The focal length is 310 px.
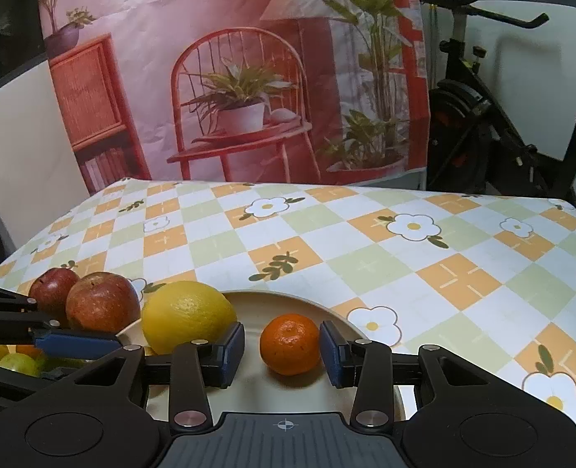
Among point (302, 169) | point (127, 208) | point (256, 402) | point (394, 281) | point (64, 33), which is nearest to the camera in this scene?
point (256, 402)

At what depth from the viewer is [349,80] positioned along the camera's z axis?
0.94 meters

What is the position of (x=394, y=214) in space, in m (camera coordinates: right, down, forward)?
(0.119, -0.022, 0.329)

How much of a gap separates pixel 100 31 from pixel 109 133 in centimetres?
32.4

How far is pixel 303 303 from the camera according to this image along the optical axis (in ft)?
0.63

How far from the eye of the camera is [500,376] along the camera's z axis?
0.14 metres

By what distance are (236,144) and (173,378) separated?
919 mm

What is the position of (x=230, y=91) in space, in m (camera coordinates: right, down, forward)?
(-0.170, -0.428, 0.841)

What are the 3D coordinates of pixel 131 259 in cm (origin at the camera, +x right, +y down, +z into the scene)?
(-18.6, 2.7, 33.2)

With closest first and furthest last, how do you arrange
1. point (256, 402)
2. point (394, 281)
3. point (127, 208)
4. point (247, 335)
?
1. point (256, 402)
2. point (247, 335)
3. point (394, 281)
4. point (127, 208)

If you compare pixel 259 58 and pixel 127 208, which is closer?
pixel 127 208

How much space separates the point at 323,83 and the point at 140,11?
0.62 metres

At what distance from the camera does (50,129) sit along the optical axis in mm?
899

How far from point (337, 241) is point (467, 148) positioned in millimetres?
1057

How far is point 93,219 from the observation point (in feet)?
1.55

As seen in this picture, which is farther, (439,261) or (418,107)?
(418,107)

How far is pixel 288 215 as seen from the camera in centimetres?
36.3

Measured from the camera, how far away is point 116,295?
0.20 meters

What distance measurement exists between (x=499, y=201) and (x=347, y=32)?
821 mm

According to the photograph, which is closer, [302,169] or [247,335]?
[247,335]

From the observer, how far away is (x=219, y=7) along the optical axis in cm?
70.1

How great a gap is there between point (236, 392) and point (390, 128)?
1.11 m

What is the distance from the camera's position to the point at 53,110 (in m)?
0.87
